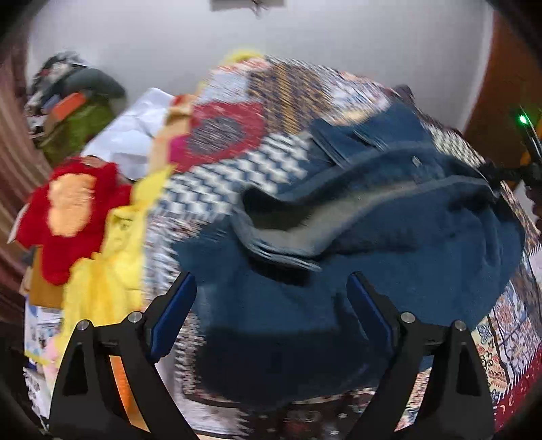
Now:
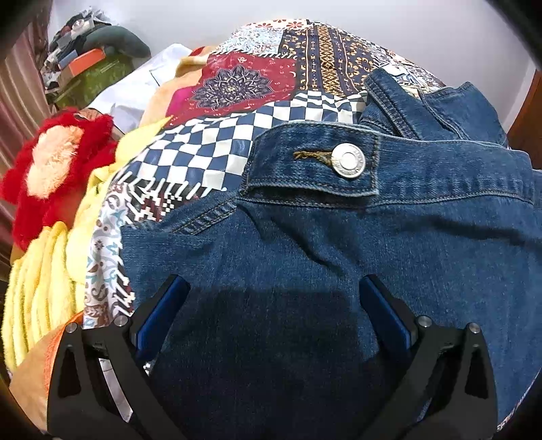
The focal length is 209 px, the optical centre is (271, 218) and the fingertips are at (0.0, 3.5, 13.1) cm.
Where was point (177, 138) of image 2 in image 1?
[187, 182]
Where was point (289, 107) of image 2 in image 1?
[259, 152]
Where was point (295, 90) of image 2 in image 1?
[263, 133]
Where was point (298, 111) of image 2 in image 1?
[266, 155]
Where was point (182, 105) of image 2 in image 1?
[179, 153]
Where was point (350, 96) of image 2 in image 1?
[303, 135]
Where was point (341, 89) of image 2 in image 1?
[298, 125]
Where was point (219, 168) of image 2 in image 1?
[227, 201]
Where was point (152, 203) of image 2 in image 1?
[187, 228]
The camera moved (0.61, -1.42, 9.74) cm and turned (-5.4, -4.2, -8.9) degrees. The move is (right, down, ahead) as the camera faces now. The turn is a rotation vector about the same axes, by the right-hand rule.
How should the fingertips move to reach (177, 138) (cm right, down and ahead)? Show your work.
Match in image 1: (187, 182)
Lens distortion: too large to triangulate
Estimated depth ≈ 16.0 cm
Right of the camera ≈ -8.3 cm
Down from the camera ≈ -7.0 cm
Offset = (right, down, depth) - fingertips = (-8.3, -7.0, 16.0) - (0.0, 3.5, 13.1) = (-8.3, -10.5, 2.9) cm
If I closed now, would that point be between the fingertips? no
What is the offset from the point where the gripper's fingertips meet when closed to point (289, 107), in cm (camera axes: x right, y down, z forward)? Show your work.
Match in image 1: (259, 152)
Lens distortion: too large to triangulate
Estimated depth ≈ 16.6 cm
Right of the camera ≈ 1.6 cm
Down from the camera ≈ -9.9 cm
Offset = (right, down, depth) - fingertips = (1.6, -9.9, 16.6) - (0.0, 3.5, 13.1) = (1.6, -13.4, 3.5) cm
If I closed now, would that point be between the fingertips? no
